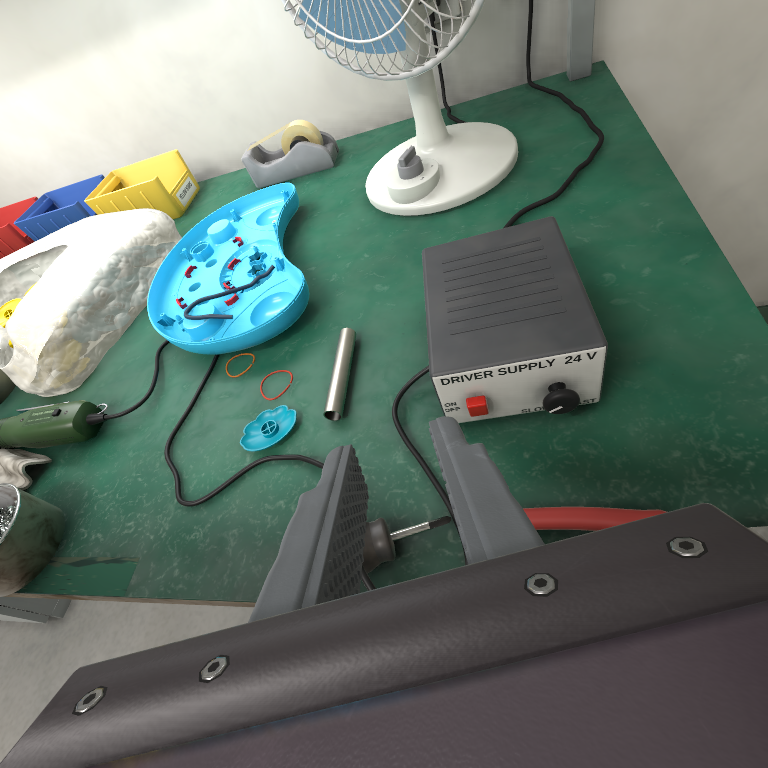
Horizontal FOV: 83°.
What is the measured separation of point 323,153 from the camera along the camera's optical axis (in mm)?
695

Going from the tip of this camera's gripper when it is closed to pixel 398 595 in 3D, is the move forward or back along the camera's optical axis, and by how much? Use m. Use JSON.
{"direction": "back", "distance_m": 0.114}

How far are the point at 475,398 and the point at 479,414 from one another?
1.9 cm

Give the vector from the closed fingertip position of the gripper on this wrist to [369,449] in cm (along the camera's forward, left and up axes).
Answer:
(17.6, 1.8, -2.3)

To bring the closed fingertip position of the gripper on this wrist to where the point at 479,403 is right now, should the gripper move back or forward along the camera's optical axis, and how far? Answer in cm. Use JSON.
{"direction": "forward", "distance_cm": 12.3}

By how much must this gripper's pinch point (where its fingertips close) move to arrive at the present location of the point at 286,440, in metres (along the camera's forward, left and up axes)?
(0.209, 0.095, -0.020)

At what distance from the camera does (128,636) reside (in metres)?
1.141

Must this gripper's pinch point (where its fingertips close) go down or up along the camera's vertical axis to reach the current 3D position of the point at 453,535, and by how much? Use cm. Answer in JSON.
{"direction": "down", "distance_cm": 7.3}

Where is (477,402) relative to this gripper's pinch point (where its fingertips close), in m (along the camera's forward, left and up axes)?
(0.123, -0.061, 0.018)

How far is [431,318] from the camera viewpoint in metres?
0.329

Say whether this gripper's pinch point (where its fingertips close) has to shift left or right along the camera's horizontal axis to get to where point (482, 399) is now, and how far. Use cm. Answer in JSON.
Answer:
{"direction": "right", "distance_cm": 6.4}

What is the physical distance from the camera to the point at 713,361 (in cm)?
31.5

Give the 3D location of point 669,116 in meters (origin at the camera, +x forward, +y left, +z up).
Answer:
(0.732, -0.485, 0.454)

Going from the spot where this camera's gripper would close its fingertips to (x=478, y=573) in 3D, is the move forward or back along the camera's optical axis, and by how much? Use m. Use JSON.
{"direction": "back", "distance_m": 0.115}

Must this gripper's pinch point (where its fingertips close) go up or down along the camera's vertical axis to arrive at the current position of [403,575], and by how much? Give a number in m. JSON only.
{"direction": "down", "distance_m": 0.098}

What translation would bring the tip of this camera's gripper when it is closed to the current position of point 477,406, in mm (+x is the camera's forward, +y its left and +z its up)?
(123, -61, 15)

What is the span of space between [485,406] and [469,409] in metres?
0.011

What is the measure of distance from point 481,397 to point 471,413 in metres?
0.017

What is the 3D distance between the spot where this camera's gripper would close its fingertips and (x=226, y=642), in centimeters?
11.8

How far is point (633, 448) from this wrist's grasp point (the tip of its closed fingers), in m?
0.199
